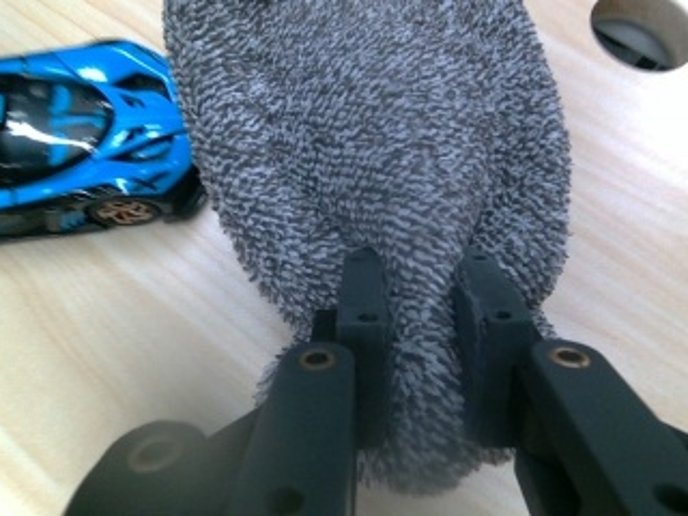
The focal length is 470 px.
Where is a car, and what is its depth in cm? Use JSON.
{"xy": [56, 145], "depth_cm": 15.5}
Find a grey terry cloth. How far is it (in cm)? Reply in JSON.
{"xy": [373, 108], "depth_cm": 10.7}
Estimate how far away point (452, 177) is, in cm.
10.1
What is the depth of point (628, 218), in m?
0.18
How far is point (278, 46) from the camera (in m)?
0.11
